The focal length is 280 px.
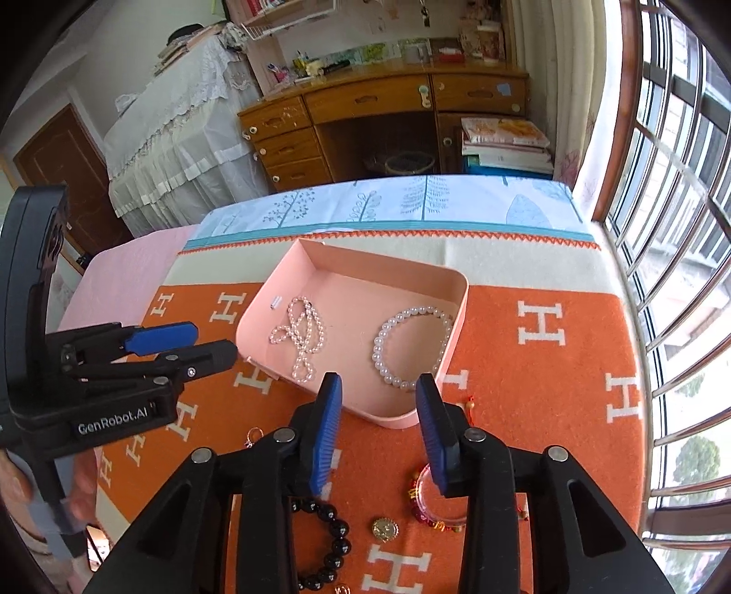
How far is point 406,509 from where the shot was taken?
0.547 feet

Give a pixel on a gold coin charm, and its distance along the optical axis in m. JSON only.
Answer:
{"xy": [384, 528], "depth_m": 0.159}

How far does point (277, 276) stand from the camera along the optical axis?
10.22 inches

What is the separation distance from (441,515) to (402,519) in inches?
1.13

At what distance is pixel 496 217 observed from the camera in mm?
303

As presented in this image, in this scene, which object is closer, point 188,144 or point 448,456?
point 448,456

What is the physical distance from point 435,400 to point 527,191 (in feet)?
1.16

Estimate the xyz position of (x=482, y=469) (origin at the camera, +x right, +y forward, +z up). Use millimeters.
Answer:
(27, 61, -41)

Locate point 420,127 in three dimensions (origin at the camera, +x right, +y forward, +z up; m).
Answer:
(0.187, 1.016, 0.806)

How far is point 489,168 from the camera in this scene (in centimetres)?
68.0

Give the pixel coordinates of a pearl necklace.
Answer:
(301, 336)

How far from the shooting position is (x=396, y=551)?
0.15 metres

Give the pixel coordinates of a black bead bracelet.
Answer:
(331, 544)

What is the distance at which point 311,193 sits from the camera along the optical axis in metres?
0.42

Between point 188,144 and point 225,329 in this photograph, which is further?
point 188,144

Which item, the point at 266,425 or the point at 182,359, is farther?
the point at 266,425

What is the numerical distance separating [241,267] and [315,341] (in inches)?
7.06

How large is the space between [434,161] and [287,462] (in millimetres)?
1347

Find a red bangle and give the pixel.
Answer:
[434,511]

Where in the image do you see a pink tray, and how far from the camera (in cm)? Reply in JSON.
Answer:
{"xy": [462, 292], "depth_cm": 21.5}

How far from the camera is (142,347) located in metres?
0.14

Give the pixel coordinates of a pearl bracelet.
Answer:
[410, 344]

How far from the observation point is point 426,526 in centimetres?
15.6
